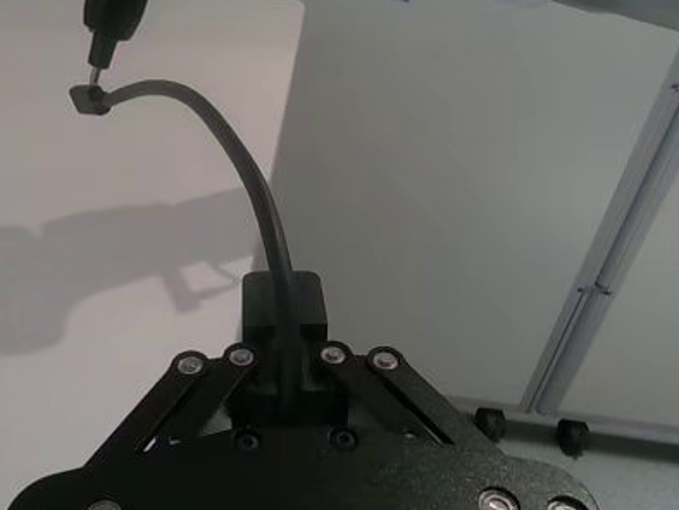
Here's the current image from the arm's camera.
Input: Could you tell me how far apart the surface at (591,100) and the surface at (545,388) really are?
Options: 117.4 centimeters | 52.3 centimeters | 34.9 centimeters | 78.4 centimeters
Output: 52.3 centimeters
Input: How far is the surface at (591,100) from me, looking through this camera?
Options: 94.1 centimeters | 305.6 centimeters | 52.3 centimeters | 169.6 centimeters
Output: 94.1 centimeters
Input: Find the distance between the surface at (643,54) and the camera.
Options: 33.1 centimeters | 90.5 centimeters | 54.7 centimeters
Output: 90.5 centimeters
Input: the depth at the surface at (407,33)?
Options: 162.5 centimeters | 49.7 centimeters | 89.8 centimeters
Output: 89.8 centimeters
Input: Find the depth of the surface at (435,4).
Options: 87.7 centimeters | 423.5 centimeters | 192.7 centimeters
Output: 87.7 centimeters
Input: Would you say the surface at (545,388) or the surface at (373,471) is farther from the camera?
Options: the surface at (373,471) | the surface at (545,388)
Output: the surface at (545,388)
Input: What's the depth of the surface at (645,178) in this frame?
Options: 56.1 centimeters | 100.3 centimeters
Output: 100.3 centimeters
